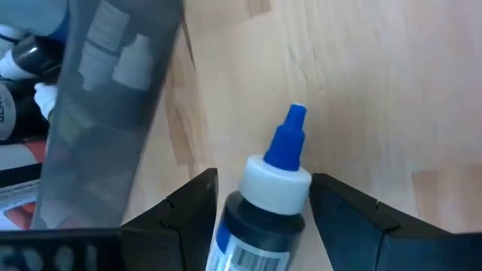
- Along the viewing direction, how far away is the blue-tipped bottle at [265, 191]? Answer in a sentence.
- I'd say 8.9 cm.
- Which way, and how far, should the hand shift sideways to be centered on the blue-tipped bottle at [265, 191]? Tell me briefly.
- Close to 0.2 cm left.
